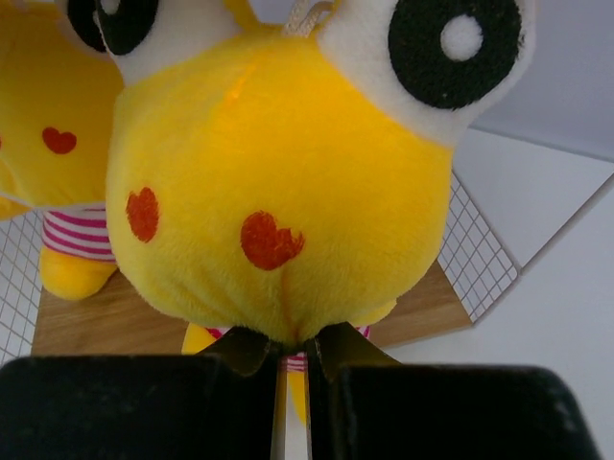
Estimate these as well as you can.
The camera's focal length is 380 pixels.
Is pixel (245, 215) less than 5 centimeters out from the lens? Return JSON.
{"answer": false}

So how far is pixel (520, 55) from pixel (245, 215) in cm? Return JSON.
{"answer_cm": 5.7}

Where along the depth axis is pixel (156, 442), counting from the camera in cm? Return JSON.
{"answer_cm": 3.0}

Compute the depth of pixel (290, 70) in camera coordinates. Give it in cm. Return JSON.
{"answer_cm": 7.2}

What's the camera's distance to pixel (310, 158) in cm? Return JSON.
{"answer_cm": 7.3}

What's the 3D distance pixel (181, 304) to pixel (156, 442) in cm? Return JSON.
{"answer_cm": 6.0}

